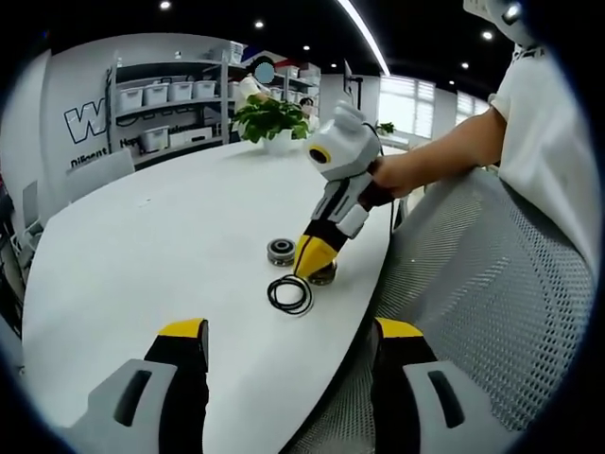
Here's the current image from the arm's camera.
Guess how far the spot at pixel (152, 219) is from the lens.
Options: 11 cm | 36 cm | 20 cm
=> 36 cm
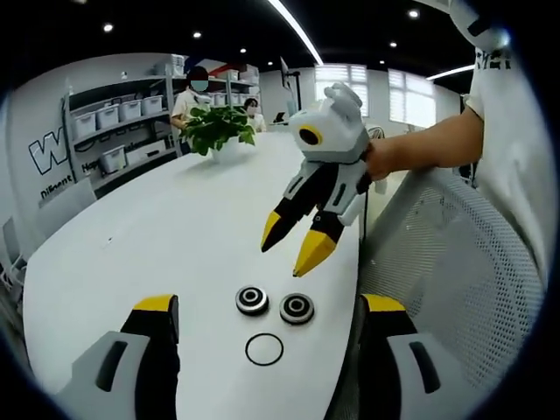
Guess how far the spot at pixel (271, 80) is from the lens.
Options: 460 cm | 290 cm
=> 460 cm
